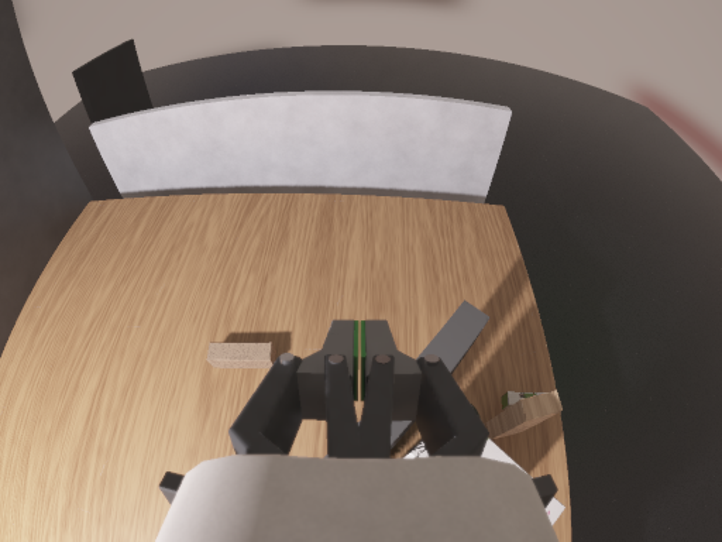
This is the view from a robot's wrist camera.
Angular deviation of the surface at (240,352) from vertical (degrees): 89
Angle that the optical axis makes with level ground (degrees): 52
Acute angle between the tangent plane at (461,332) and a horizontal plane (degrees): 0
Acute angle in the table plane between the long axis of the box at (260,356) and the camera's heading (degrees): 85
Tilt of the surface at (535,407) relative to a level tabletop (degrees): 0
